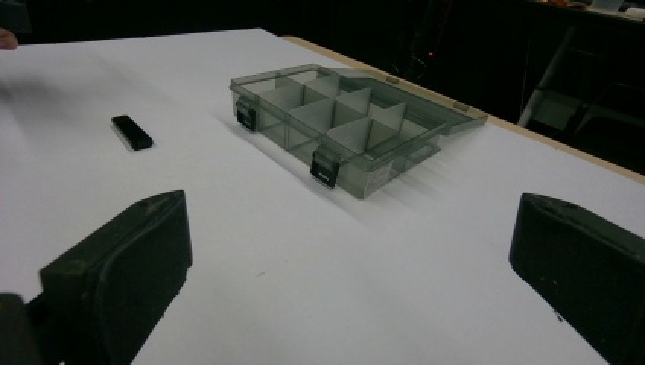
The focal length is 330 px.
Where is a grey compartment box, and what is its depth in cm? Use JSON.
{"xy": [356, 125], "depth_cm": 30.5}
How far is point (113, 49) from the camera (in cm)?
50.4
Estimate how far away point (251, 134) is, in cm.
34.7
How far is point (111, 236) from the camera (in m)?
0.061
